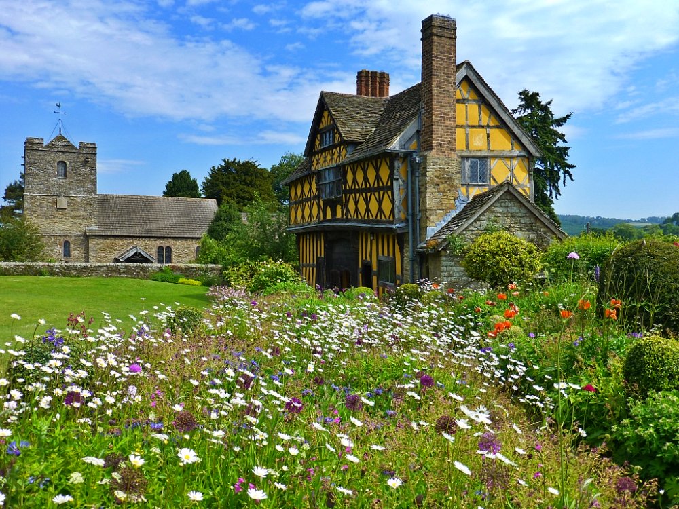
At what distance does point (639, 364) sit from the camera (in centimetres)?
591

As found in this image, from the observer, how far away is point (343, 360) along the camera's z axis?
6.93 m

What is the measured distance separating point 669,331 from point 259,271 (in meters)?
16.7

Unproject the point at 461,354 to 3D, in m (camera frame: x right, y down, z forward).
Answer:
(1.54, 1.26, 7.16)

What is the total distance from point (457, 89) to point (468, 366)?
13.2 meters

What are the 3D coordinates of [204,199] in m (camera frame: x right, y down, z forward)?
(-12.39, -5.00, 51.91)

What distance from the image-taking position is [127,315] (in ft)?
49.2

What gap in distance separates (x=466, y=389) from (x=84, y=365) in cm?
393

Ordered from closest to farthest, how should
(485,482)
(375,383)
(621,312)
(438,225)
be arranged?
(485,482)
(375,383)
(621,312)
(438,225)

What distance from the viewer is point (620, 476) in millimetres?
4621

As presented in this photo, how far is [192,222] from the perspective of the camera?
4959 cm

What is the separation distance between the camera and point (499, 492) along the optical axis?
3287 millimetres

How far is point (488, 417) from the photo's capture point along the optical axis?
14.1 ft

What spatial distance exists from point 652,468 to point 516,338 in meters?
3.42

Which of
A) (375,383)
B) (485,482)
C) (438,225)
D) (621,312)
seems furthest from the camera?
(438,225)

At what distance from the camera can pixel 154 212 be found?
49062mm

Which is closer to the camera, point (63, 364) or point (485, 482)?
point (485, 482)

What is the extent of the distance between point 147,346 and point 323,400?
2351mm

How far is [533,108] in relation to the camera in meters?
34.7

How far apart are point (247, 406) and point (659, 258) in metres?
7.83

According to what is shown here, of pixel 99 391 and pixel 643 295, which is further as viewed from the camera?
pixel 643 295

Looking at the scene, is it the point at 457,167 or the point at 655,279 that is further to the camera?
the point at 457,167

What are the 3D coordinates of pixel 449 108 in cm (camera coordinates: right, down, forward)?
(334, -445, 1728)
